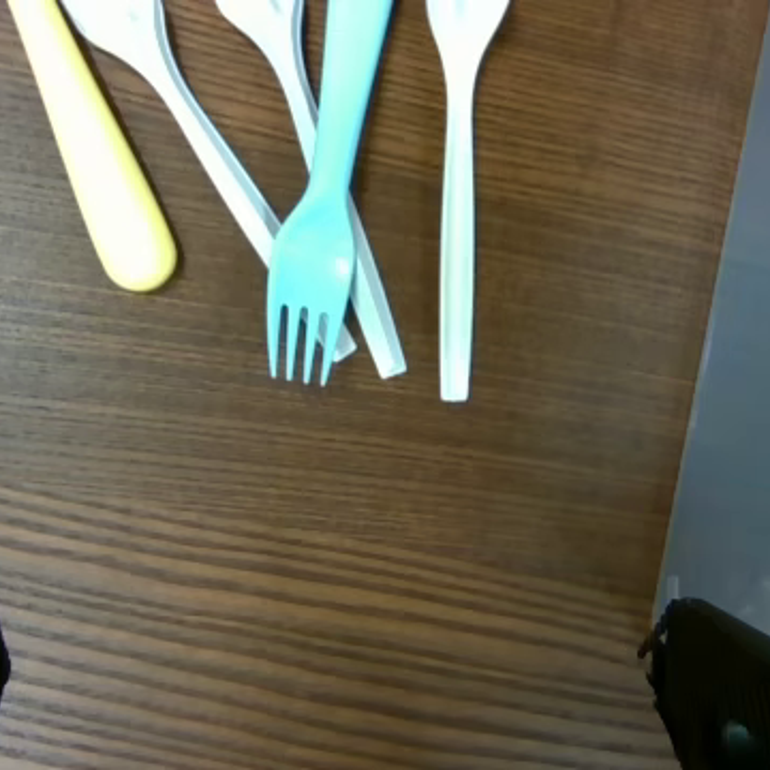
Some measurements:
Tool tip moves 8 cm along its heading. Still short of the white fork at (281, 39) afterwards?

yes

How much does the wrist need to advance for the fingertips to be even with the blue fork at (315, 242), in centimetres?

13.3 cm

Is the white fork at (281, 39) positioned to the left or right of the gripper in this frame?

left

